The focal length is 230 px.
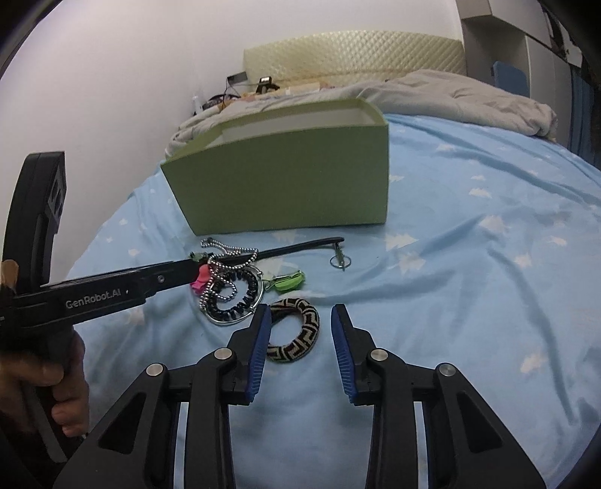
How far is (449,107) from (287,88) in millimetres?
1068

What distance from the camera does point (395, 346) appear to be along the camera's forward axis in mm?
132

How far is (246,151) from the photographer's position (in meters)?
0.199

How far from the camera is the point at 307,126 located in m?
0.325

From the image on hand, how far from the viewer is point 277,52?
122.6 cm

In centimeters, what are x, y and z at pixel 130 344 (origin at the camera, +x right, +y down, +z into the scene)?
(-16.2, 9.1, 16.6)

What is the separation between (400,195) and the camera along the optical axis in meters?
0.266

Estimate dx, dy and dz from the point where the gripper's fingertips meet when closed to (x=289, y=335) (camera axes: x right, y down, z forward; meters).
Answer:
(-0.008, 0.023, 0.027)

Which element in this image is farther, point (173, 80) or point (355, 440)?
point (173, 80)

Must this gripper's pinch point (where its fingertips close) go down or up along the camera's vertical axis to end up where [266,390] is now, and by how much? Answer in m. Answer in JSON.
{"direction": "down", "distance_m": 0.052}

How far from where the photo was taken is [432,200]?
0.246 meters

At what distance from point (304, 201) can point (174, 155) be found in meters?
0.169

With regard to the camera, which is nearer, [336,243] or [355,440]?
[355,440]

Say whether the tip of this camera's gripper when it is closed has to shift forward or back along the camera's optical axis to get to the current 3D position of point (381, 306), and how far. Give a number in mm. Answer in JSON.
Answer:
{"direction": "forward", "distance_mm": 30}

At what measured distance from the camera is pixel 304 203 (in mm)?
229

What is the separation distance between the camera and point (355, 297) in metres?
0.169

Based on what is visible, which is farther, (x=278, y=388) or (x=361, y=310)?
(x=361, y=310)

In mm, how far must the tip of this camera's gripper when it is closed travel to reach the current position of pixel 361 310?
55

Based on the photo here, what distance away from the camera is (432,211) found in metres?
0.232

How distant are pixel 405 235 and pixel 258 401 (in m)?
0.196

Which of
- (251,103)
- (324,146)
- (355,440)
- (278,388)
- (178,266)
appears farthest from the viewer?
(251,103)

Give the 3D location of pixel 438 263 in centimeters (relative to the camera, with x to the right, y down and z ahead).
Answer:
(12.0, 1.1, 17.3)

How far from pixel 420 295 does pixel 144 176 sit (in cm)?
139.7

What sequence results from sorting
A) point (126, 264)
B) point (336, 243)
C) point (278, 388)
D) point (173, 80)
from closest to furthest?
point (278, 388)
point (336, 243)
point (126, 264)
point (173, 80)

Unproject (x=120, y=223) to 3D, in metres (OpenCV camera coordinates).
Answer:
(-0.401, -0.061, 0.403)

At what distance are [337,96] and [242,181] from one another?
0.575 meters

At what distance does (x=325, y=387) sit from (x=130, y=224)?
465 millimetres
